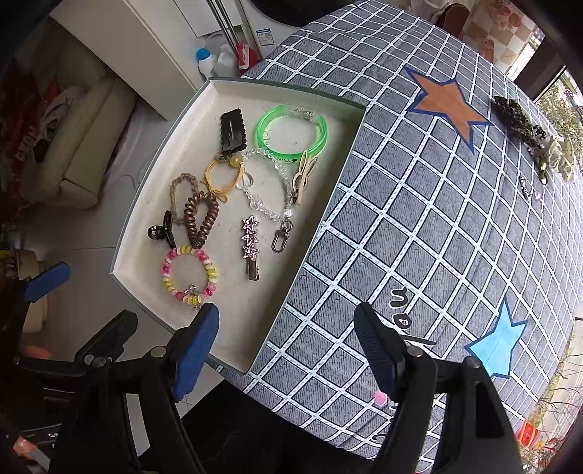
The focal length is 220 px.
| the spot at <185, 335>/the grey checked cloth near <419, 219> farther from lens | grey checked cloth near <419, 219> |
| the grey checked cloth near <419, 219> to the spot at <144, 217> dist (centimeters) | 33 |
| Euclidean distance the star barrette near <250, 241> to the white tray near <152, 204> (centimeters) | 15 |
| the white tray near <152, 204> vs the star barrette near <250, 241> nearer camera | star barrette |
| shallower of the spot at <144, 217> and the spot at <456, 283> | spot at <456, 283> |
